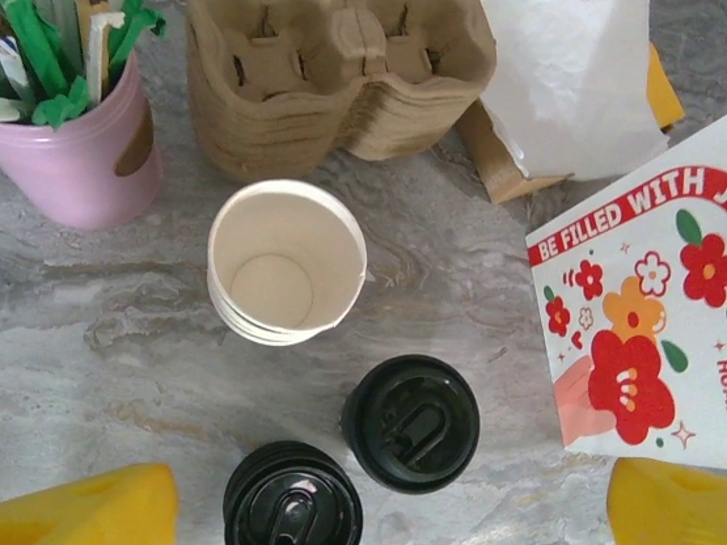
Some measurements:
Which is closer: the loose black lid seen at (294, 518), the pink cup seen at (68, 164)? pink cup
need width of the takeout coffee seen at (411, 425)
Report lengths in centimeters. 8.7
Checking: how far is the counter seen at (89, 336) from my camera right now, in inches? 15.4
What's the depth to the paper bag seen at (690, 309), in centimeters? 33.9
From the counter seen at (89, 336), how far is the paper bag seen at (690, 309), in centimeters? 43.3
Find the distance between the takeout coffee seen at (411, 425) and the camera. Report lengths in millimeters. 321
